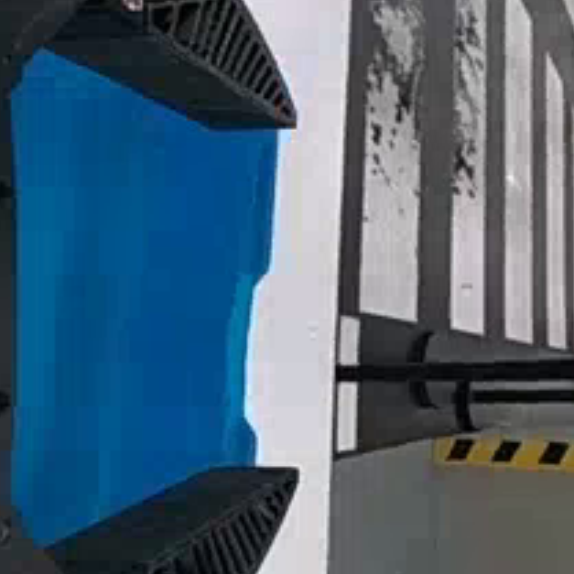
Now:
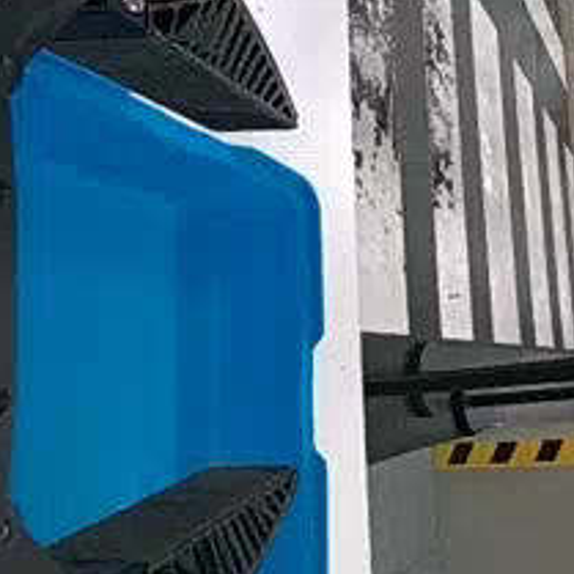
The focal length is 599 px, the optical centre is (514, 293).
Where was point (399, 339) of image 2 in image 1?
[405, 325]
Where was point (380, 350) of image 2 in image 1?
[384, 335]
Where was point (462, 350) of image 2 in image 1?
[471, 343]
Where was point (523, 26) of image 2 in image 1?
[559, 20]
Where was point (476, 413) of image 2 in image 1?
[480, 409]
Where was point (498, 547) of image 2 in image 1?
[492, 551]
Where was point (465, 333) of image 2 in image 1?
[476, 326]
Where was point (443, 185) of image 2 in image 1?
[464, 171]
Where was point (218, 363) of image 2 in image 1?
[129, 296]
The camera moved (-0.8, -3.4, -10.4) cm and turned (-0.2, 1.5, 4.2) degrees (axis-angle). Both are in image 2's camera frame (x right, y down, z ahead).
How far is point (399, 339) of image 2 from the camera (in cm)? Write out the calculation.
Match in image 1: (405, 325)
Lens distortion: small
Corrected for the turn = (405, 325) rotated by (0.2, -1.5, -4.2) degrees = (391, 332)
Shift in x = 391 − 399 = -8 px, too small to triangulate
Depth by eye ≈ 233.5 cm
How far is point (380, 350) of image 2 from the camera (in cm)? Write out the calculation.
Match in image 1: (384, 335)
Lens distortion: small
Corrected for the turn = (384, 335) rotated by (0.2, -1.5, -4.2) degrees = (371, 343)
Shift in x = 371 − 380 = -9 px, too small to triangulate
Depth by eye ≈ 218.4 cm
